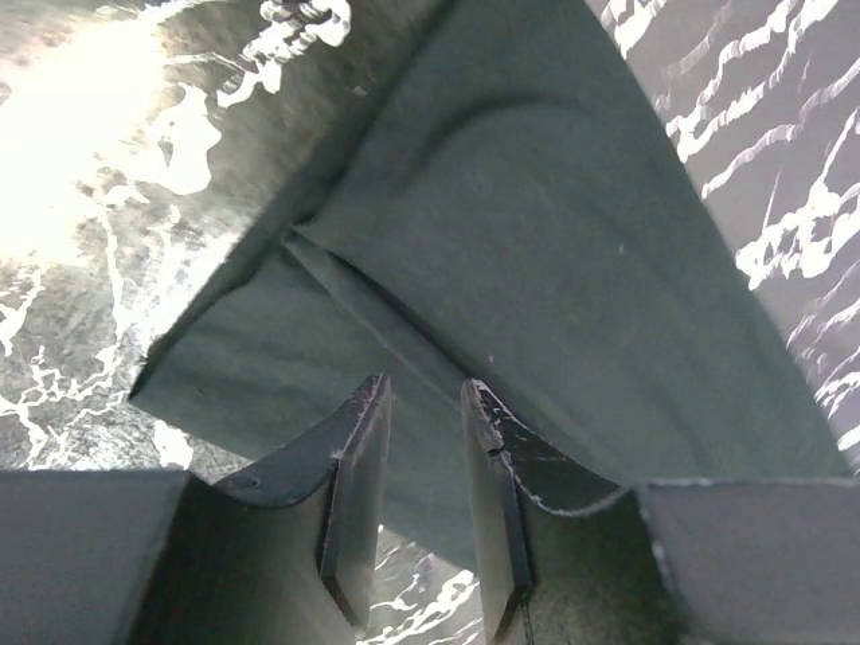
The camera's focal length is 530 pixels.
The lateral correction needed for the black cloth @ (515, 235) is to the right.
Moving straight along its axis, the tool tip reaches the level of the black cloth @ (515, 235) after 11.7 cm.
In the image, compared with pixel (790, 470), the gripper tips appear higher.
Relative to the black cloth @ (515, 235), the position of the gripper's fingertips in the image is lower.
